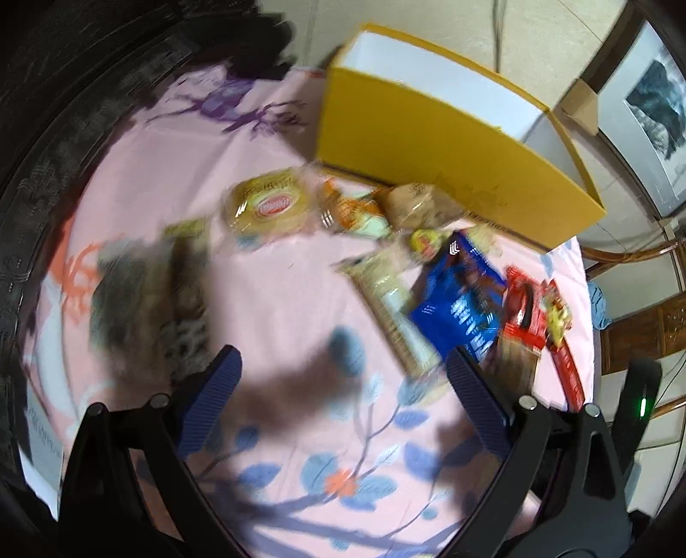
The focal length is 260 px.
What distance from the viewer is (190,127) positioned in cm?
25.7

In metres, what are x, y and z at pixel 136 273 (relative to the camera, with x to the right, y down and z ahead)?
(-0.152, 0.000, 0.151)

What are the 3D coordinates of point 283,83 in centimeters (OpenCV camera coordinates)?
(-9.2, -29.6, 32.5)

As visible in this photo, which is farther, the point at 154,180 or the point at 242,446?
the point at 154,180

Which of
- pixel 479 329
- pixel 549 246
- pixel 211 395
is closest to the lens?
pixel 211 395

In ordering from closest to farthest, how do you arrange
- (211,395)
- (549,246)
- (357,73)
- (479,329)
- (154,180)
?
(211,395), (357,73), (479,329), (154,180), (549,246)

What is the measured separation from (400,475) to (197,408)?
0.586 feet

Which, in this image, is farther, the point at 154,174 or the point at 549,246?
the point at 549,246

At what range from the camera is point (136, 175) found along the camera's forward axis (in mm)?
216

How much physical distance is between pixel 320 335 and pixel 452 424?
140mm

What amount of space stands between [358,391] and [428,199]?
0.17 metres

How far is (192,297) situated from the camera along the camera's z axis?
16.2 centimetres

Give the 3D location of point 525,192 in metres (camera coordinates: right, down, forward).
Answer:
(0.182, -0.080, 0.207)

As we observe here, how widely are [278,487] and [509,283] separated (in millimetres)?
290

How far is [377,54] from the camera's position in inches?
11.33

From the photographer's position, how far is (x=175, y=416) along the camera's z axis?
62 mm

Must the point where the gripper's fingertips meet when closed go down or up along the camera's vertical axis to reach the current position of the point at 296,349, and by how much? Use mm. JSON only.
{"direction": "down", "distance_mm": 22}

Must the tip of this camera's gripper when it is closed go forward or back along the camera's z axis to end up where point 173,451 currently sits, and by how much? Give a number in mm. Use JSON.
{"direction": "back", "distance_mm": 85}

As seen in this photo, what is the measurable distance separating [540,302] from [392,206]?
0.640 ft

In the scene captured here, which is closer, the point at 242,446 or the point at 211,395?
the point at 211,395

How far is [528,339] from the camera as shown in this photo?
0.689 ft

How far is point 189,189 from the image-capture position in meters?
0.22

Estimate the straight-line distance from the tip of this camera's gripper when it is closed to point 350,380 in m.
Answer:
0.07

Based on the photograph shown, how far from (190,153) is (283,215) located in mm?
164

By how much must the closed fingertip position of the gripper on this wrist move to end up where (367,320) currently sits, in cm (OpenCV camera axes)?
(2.1, 0.3, 8.0)

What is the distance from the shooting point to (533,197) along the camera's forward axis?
208 mm

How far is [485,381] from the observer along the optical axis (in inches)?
3.17
